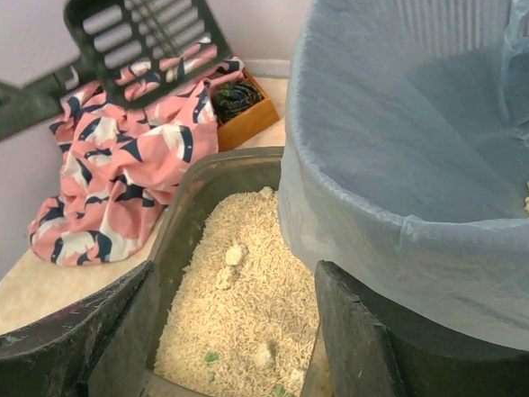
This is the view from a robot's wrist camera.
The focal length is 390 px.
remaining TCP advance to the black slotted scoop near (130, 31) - 24 cm
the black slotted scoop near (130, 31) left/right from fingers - left by 9 cm
